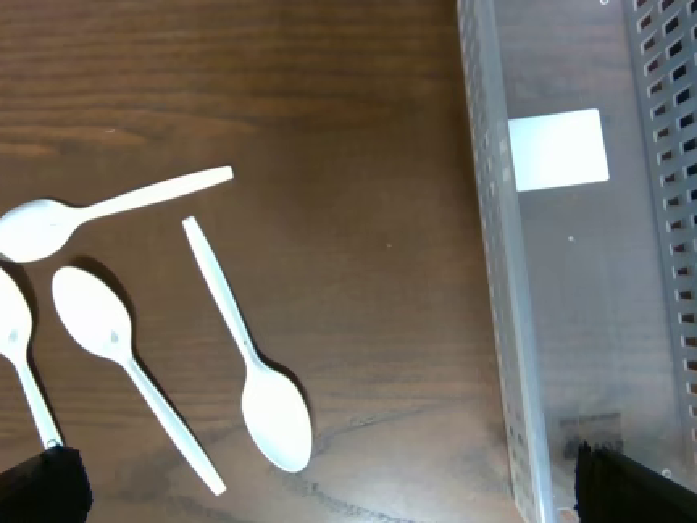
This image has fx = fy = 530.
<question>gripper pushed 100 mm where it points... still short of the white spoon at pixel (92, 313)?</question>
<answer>Yep.</answer>
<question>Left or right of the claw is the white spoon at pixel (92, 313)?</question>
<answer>Left.</answer>
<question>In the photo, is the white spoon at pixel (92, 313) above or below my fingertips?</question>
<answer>Above.</answer>
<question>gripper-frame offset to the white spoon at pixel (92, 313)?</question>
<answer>Left by 144 mm; down by 83 mm; forward by 214 mm.</answer>
